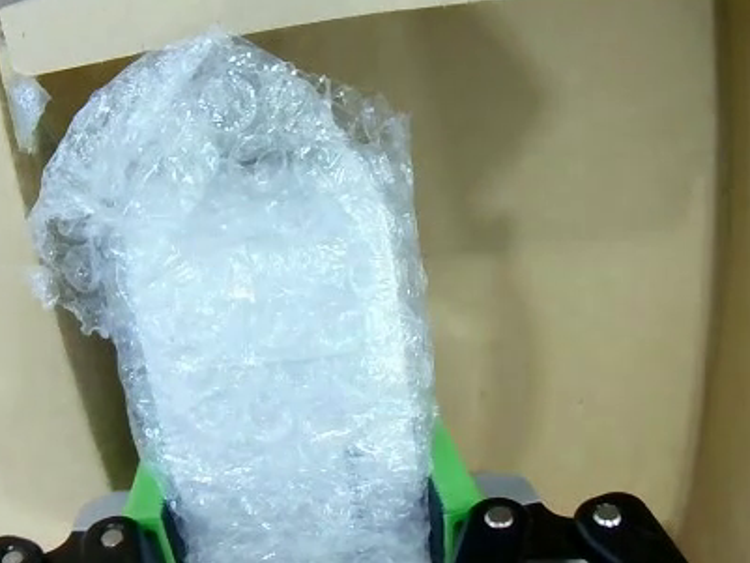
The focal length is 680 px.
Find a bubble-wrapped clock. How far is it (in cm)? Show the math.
Location: (247, 350)
Endpoints: (121, 368), (427, 335)
Size in the image = √((427 − 121)² + (368 − 335)²) = 308 px
Actual size ≈ 5.4 cm
Distance from the camera = focal length × actual size ÷ size in the image = 680 × 5.4 ÷ 308 = 11.9 cm
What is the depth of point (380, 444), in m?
0.117
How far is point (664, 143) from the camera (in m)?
0.193
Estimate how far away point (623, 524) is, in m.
0.094
